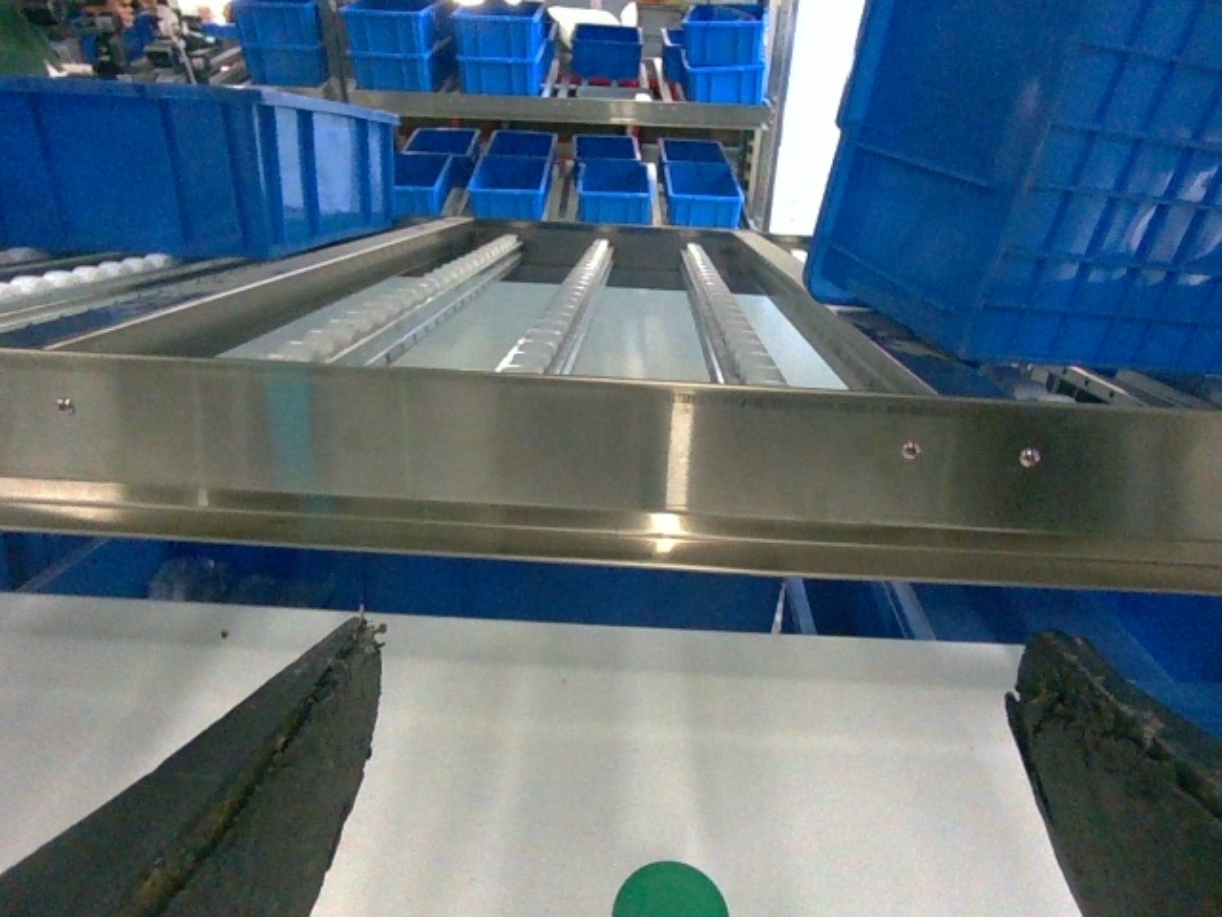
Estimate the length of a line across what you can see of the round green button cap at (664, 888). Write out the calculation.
Real span ~ 3.2 cm
Endpoints: (621, 888), (716, 888)
Span in the image = 716 - 621 = 95 px
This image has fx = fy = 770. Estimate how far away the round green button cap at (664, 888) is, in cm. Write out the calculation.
Distance from the camera = focal length * real span / span in the image = 770 * 3.2 / 95 = 25.9 cm
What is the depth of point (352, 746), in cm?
9.3
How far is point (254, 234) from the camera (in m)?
0.828
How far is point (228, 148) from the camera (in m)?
0.785
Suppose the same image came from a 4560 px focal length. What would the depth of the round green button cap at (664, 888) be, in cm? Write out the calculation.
Distance from the camera = focal length * real span / span in the image = 4560 * 3.2 / 95 = 153.6 cm
